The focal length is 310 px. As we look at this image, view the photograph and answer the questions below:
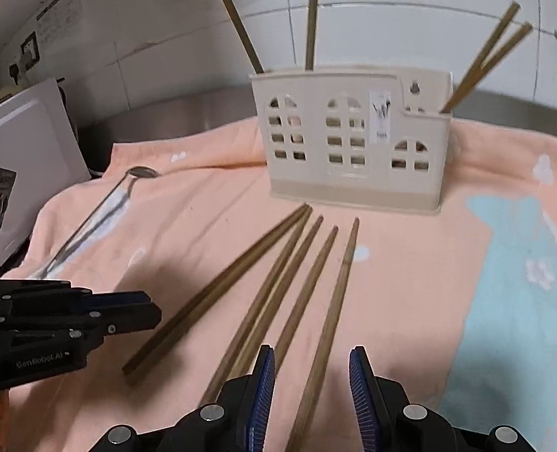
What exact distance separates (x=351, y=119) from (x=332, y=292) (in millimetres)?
157

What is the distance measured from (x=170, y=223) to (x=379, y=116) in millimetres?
251

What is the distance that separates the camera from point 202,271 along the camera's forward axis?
0.270 metres

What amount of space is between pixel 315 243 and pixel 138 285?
0.171 meters

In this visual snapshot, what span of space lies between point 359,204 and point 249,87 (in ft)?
0.770

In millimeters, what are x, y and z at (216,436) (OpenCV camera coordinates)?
(-17, 52, 65)

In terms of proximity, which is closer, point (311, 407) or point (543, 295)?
point (311, 407)

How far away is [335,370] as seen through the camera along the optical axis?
174 millimetres

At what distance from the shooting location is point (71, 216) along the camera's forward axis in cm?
40.1

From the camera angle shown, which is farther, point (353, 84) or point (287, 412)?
point (353, 84)

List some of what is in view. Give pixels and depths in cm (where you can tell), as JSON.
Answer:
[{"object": "holder", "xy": [355, 136], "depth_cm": 27.7}, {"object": "white board", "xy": [22, 146]}]

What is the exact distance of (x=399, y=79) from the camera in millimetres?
228

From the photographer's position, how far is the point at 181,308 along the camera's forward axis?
23.8cm

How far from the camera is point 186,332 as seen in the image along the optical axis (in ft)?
0.710

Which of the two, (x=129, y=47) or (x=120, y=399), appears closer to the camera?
(x=120, y=399)

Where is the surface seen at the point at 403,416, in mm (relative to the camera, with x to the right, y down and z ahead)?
(33, 50, 66)

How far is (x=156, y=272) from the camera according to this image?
281mm

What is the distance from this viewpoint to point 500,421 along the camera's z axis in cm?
11.8
